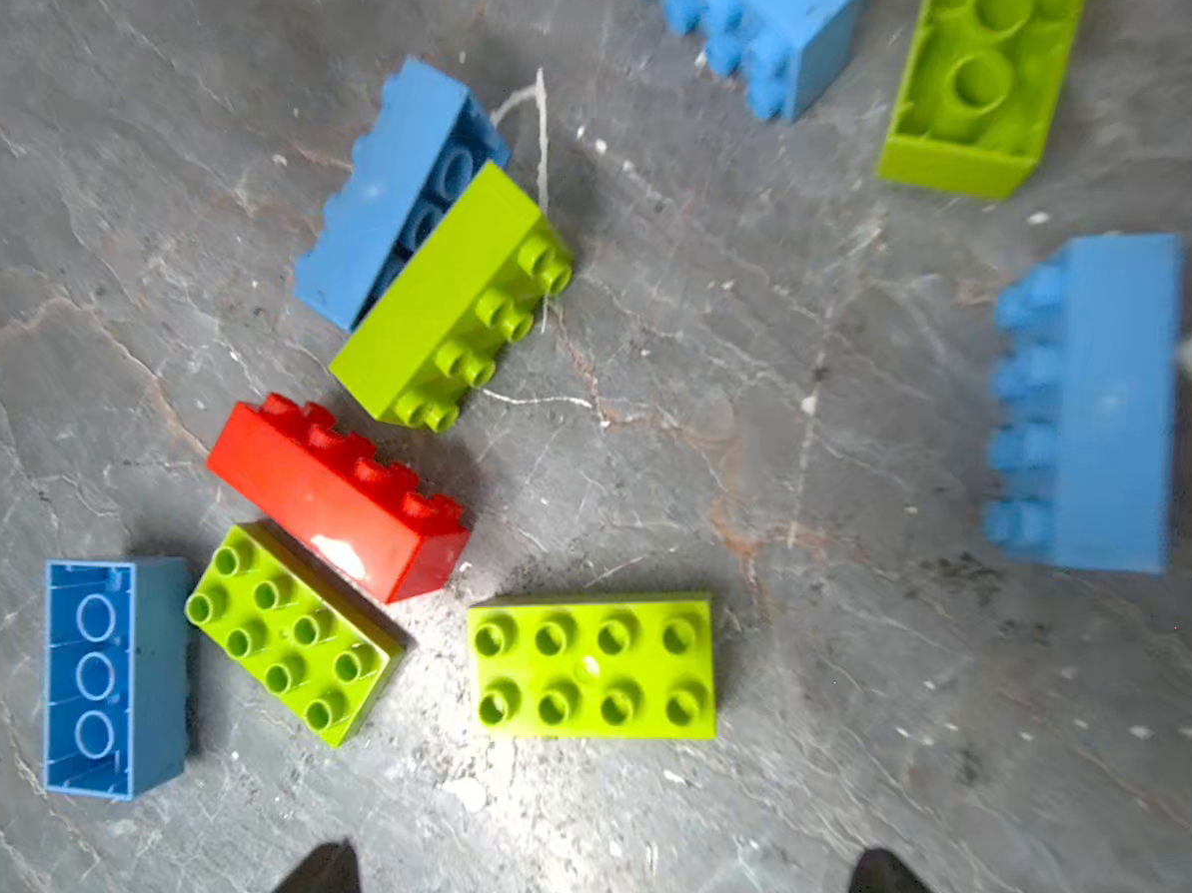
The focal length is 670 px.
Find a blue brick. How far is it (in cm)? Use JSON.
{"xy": [430, 141], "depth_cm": 16.6}
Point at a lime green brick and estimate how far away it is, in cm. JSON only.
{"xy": [457, 308], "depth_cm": 16.5}
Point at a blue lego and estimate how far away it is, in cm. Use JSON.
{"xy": [1082, 379], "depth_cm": 13.7}
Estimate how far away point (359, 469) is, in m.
0.17
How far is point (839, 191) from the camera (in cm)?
17.6
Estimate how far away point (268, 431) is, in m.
0.17
